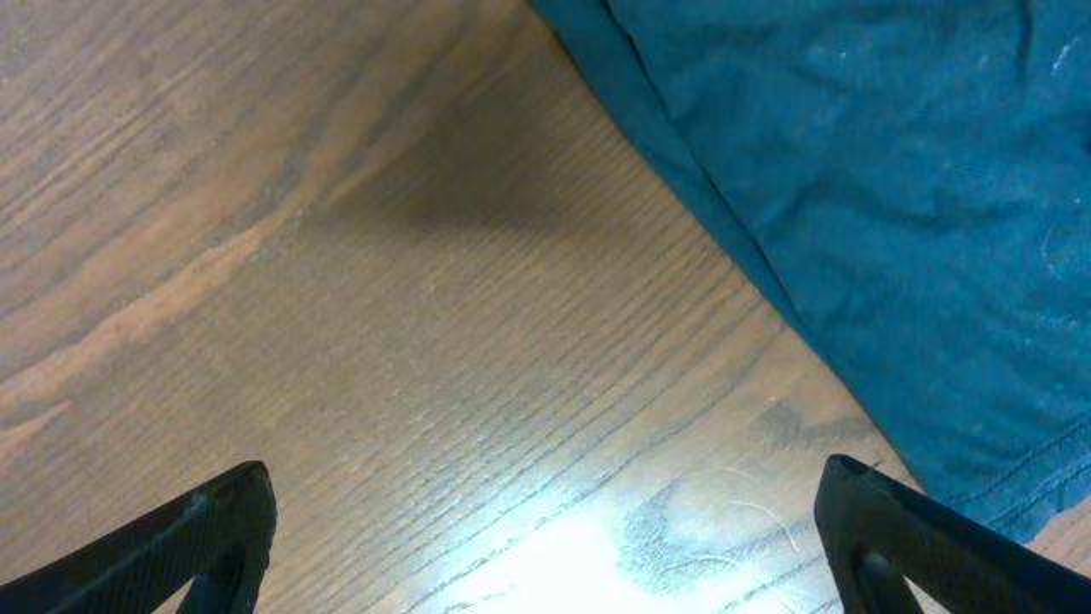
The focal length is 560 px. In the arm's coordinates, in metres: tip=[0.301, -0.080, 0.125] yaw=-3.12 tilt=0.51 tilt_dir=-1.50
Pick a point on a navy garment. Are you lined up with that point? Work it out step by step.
Navy garment: at (861, 128)
Going straight down, the gripper lands at: (551, 414)
Gap right in the picture ≈ 0.130 m
Gap up in the picture ≈ 0.119 m
Picture right, in the arm's axes = (cos(yaw), sin(yaw)) = (cos(-3.12), sin(-3.12)) = (-1.000, -0.022)
Picture up, in the arm's axes = (-sin(yaw), cos(yaw)) = (0.022, -1.000)
Move = gap right · picture right + gap up · picture up = 0.130 · (-1.000, -0.022) + 0.119 · (0.022, -1.000) = (-0.127, -0.122) m
Goal = tip + move = (0.301, -0.080) + (-0.127, -0.122) = (0.174, -0.202) m
Length of the move = √((-0.127)² + (-0.122)²) = 0.176 m
Lined up (within 0.02 m)? 0.176 ≥ 0.02, so no
